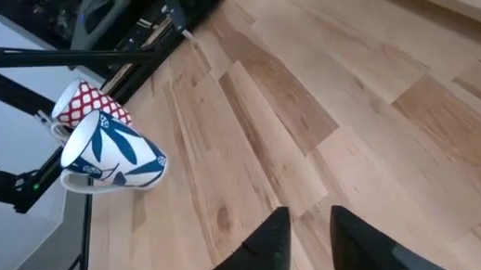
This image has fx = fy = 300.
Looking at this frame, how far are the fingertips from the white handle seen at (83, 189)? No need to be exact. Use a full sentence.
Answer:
The white handle seen at (83, 189) sits 0.40m from the gripper's fingertips.
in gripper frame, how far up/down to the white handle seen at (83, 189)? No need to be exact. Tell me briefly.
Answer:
Move the gripper 0.11m down.
